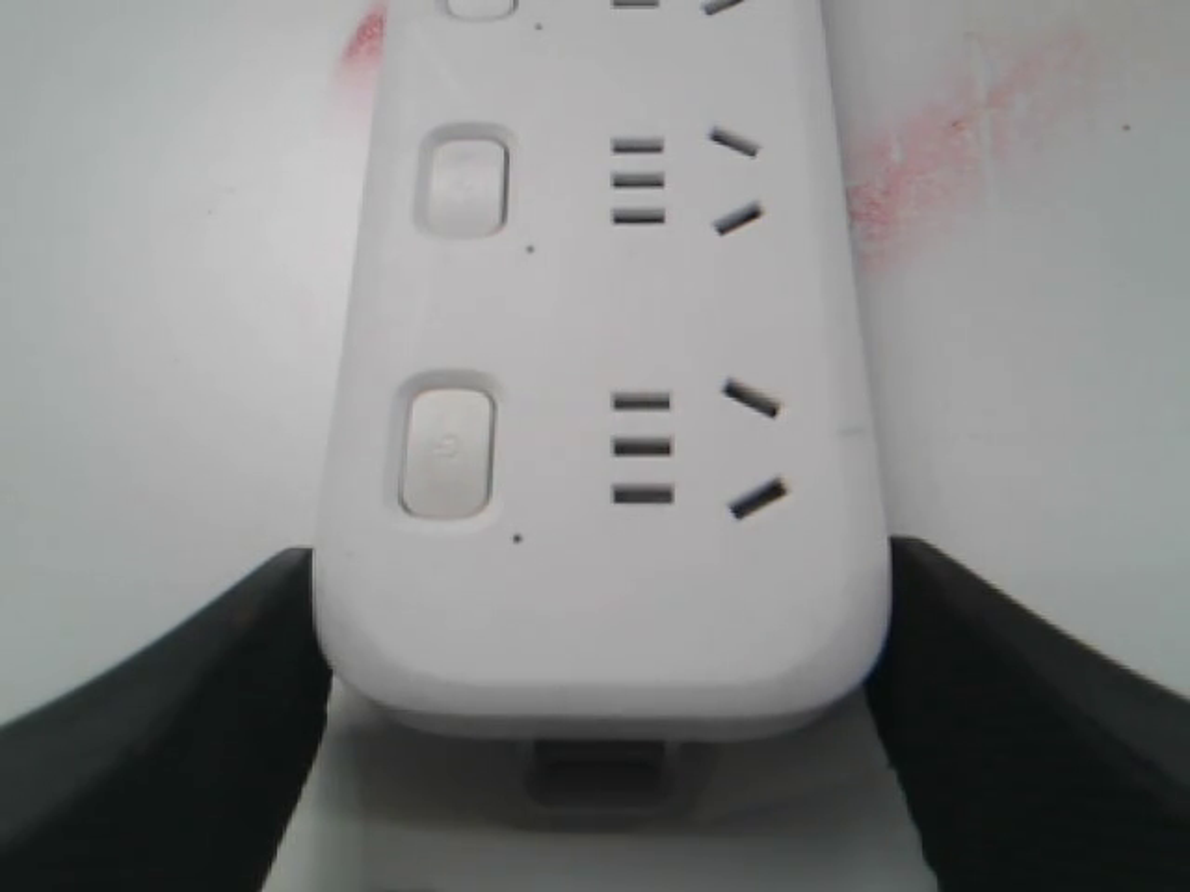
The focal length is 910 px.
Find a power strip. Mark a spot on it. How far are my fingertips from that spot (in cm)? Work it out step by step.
Where the fingertips would meet: at (604, 648), depth ≈ 12.0 cm
Power strip: at (601, 524), depth ≈ 10.3 cm
Forward = object depth − fingertip depth = 10.3 − 12.0 = -1.7 cm
Right of the fingertips ≈ -0.1 cm
Down from the fingertips ≈ -1.8 cm
Straight-line distance = √(forward² + right² + down²) = √((-1.7)² + (-0.1)² + (-1.8)²) = 2.5 cm
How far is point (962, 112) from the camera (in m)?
0.170
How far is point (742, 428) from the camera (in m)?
0.108
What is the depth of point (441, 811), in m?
0.125
